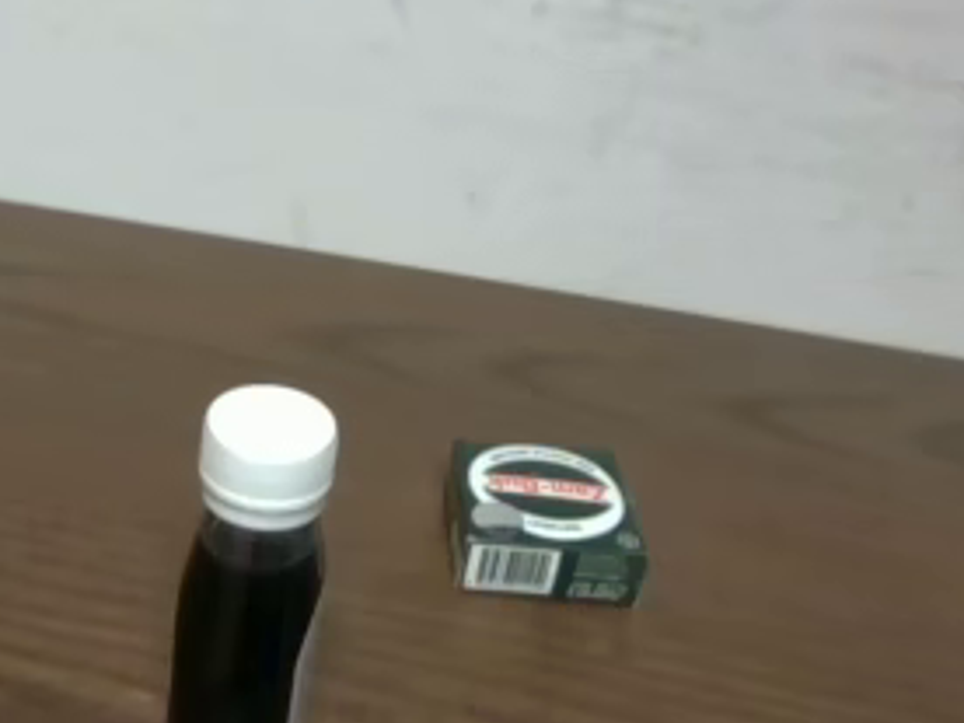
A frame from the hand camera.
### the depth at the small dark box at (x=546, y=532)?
That's 38.0 centimetres.

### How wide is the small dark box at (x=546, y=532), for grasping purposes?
Around 6.4 centimetres across.

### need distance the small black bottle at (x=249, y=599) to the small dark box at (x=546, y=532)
That's roughly 14.9 centimetres.

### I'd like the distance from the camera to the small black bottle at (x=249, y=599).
25.8 centimetres.

